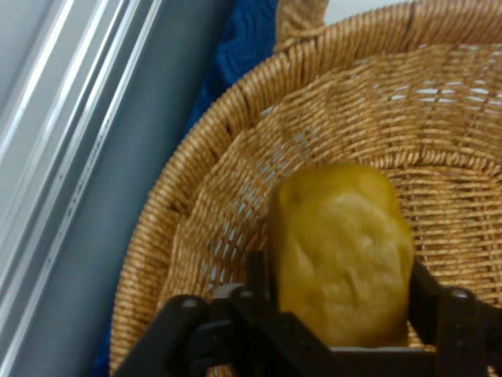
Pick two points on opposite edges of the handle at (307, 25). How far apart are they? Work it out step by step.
Physical span: about 2.1 cm
Opposite edges: (276, 25), (324, 25)
Apparent span = 324 - 276 = 48 px
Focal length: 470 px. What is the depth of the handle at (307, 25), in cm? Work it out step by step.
Distance from the camera = focal length * physical span / apparent span = 470 * 2.1 / 48 = 20.6 cm
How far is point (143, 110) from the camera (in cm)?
43.1
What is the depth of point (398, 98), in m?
0.233
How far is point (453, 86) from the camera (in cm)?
22.8
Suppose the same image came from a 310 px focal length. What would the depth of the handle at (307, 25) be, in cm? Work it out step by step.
Distance from the camera = focal length * physical span / apparent span = 310 * 2.1 / 48 = 13.6 cm
